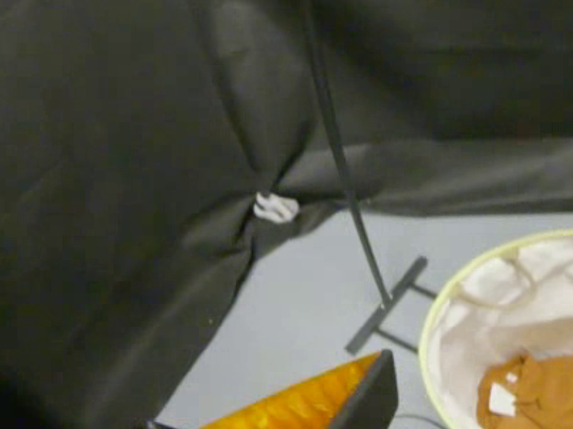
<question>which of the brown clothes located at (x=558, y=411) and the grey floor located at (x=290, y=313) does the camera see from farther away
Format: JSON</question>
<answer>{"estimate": "grey floor"}</answer>
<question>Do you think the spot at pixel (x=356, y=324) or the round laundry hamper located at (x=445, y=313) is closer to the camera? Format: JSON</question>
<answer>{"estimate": "round laundry hamper located at (x=445, y=313)"}</answer>
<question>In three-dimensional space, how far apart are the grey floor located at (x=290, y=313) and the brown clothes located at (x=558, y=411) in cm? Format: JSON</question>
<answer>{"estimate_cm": 63.6}</answer>
